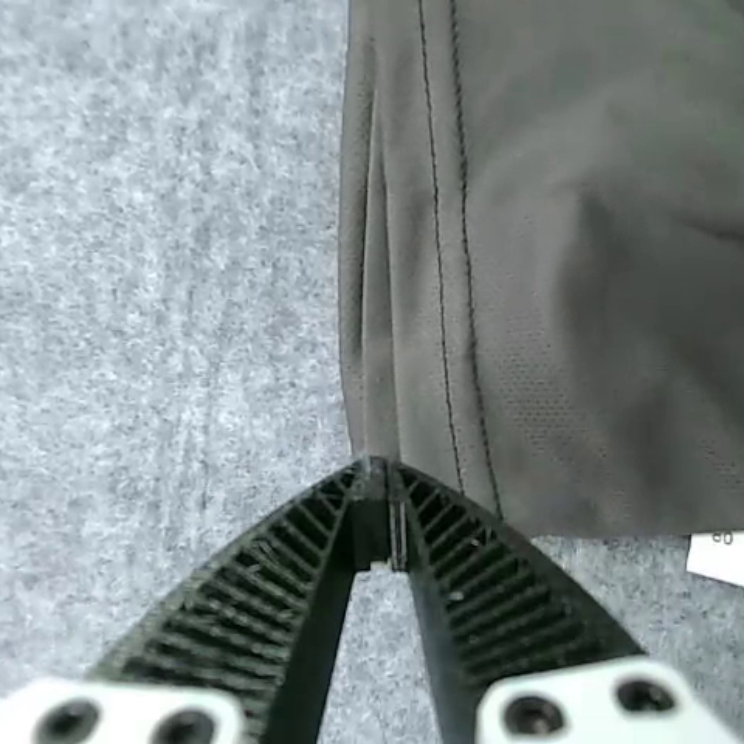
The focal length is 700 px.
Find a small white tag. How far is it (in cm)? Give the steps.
Pixel: (724, 555)
Edge pixels: (717, 580), (726, 533)
Span in the image = sqrt((726 - 717)^2 + (580 - 533)^2) = 48 px
True span ≈ 1.1 cm
Distance = focal length * true span / span in the image = 700 * 1.1 / 48 = 16.0 cm
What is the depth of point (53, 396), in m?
0.172
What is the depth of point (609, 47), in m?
0.153
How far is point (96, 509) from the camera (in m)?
0.173
